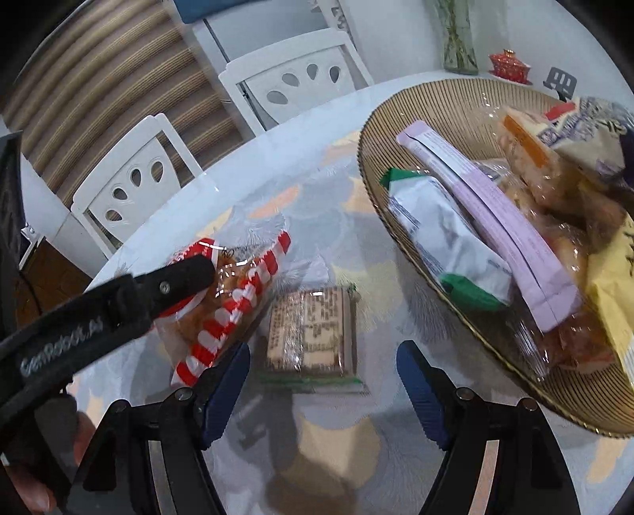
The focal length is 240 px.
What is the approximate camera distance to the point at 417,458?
0.282ft

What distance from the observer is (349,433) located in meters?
0.104

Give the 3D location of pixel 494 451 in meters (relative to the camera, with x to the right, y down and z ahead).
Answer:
(0.085, 0.082, 0.072)

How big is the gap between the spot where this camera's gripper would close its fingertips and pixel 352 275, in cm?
4.9

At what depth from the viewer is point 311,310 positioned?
0.419 ft

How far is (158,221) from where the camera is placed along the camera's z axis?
13.48 inches

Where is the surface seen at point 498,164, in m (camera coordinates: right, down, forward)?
(0.107, -0.069, 0.103)

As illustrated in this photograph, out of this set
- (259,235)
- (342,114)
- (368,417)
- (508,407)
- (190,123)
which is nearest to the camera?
(508,407)

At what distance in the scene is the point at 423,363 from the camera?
0.087m

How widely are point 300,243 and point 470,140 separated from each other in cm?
15.1

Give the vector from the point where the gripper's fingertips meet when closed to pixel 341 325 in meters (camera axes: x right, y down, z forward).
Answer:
(0.010, -0.014, -0.011)

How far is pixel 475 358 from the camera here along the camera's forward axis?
102 mm

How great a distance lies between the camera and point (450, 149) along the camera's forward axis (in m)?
0.107

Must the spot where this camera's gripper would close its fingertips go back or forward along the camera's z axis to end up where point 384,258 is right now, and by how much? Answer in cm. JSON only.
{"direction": "forward", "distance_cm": 2.1}

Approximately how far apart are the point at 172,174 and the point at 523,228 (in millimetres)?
653

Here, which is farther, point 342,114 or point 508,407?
point 342,114

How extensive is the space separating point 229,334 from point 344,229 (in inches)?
4.24

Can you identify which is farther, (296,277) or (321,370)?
(296,277)

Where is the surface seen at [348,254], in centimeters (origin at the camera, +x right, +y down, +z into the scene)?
(2.0, -1.7, 16.0)

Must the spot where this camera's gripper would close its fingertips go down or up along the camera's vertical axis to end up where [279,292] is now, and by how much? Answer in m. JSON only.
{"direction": "up", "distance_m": 0.028}

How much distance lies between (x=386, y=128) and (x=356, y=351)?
0.129 metres

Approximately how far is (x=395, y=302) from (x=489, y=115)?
0.167 m

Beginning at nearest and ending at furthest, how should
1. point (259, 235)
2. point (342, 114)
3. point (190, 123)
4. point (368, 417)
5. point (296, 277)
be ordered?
point (368, 417) → point (296, 277) → point (259, 235) → point (342, 114) → point (190, 123)

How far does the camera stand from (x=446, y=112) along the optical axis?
0.129 metres

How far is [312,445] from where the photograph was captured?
0.348 ft

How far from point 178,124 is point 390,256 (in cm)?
161.7

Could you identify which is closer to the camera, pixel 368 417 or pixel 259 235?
pixel 368 417
